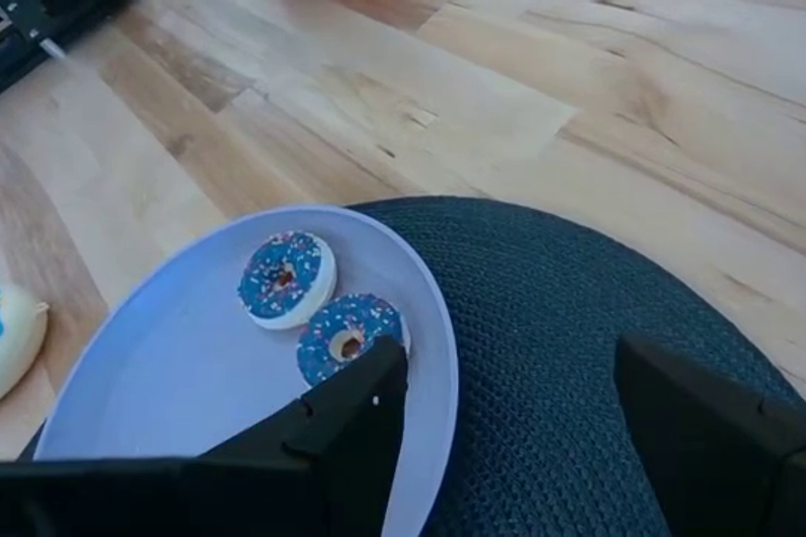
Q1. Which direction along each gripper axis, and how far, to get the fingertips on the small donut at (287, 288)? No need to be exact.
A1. left by 9 cm, down by 3 cm, forward by 11 cm

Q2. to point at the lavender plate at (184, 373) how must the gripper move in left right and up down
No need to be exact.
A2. left by 15 cm, down by 7 cm

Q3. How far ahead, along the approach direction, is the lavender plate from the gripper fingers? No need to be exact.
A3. 11 cm

